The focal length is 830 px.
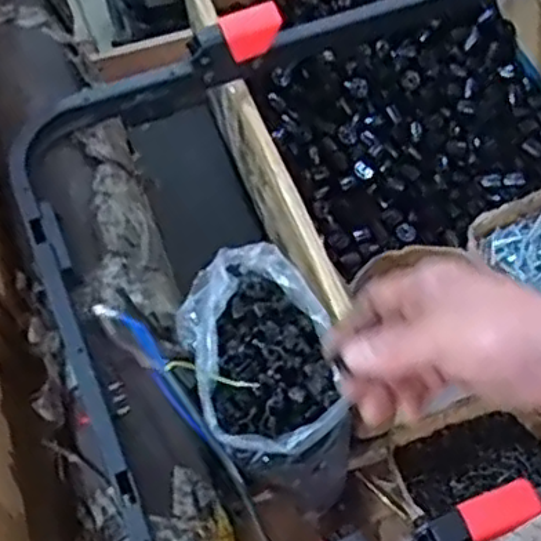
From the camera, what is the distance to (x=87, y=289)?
714mm

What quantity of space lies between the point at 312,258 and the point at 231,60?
0.640ft

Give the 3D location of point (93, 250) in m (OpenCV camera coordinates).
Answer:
(-0.155, -0.016, 0.742)

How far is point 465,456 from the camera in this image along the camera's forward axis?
80.1 cm

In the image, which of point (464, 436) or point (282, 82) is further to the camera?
point (282, 82)

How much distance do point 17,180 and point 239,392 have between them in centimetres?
26.1

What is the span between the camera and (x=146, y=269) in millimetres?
745

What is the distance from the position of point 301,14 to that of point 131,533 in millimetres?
638

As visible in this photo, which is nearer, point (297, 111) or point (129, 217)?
point (129, 217)

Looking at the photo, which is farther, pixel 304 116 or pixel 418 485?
pixel 304 116

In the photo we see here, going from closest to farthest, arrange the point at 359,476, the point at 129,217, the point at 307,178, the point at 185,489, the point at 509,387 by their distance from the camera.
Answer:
the point at 509,387
the point at 185,489
the point at 129,217
the point at 359,476
the point at 307,178

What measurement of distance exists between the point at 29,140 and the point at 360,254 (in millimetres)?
346

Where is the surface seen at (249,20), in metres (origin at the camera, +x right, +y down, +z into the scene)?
(-0.018, -0.219, 0.765)

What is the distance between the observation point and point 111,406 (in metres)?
0.627

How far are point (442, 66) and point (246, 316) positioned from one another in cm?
42.8

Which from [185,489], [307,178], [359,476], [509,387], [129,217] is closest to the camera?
[509,387]

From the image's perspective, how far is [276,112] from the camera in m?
0.953

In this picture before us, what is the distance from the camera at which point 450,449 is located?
0.807m

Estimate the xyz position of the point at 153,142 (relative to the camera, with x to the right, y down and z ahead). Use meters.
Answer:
(-0.142, -0.154, 1.050)

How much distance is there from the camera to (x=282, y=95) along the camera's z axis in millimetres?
956

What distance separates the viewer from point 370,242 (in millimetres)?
893

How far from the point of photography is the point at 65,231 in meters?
0.743

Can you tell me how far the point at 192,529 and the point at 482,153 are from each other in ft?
1.791
